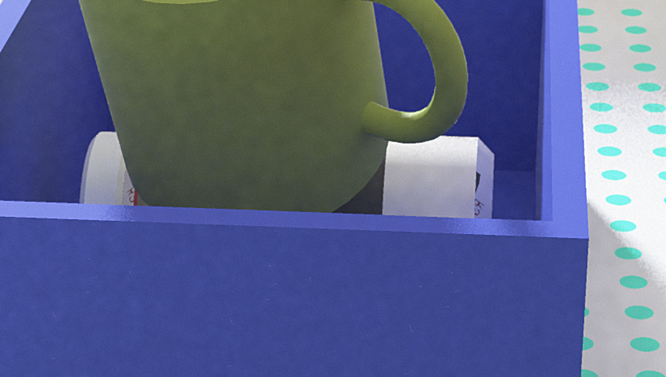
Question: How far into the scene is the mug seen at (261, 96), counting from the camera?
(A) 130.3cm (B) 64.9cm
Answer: B

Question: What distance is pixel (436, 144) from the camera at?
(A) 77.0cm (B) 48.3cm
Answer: A

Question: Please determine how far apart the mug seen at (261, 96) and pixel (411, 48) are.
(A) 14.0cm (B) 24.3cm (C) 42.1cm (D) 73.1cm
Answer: B

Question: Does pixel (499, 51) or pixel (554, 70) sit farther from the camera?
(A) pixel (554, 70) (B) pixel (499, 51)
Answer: B

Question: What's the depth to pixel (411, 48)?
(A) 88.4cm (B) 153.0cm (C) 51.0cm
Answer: A

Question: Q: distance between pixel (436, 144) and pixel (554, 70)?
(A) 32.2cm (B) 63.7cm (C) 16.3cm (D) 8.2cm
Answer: D

